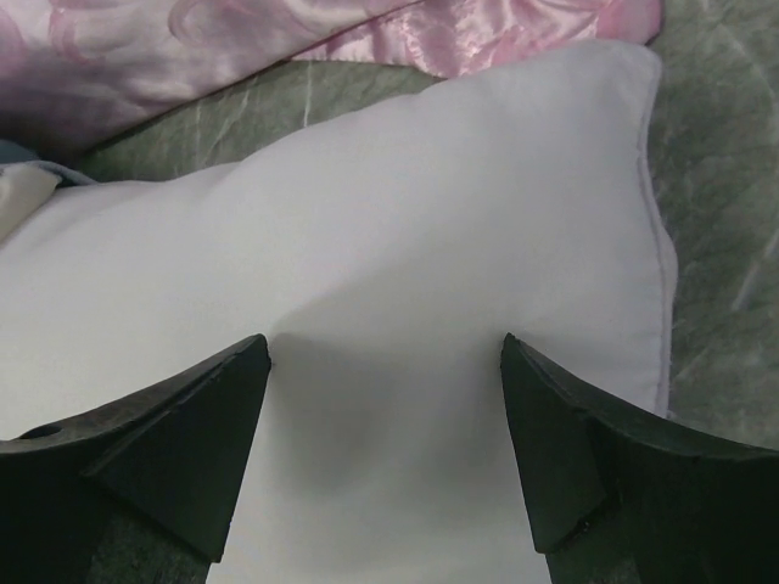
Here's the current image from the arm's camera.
**What lateral offset separates the pillow near (412, 230) from the gripper's fingertips?**
Right 1 cm

